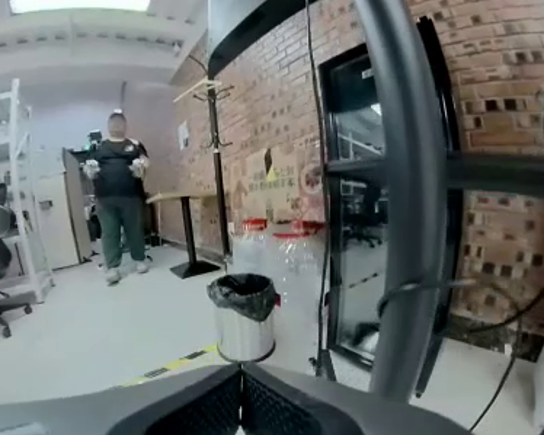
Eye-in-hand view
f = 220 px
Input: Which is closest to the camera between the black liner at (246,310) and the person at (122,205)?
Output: the black liner
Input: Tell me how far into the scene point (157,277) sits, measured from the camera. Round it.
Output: 1.7 m
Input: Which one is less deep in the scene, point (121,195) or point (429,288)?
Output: point (429,288)
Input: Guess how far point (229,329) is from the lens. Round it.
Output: 0.7 m
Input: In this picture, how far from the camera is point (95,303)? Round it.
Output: 1.2 m
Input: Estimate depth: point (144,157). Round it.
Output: 1.9 m
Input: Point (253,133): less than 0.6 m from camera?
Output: no
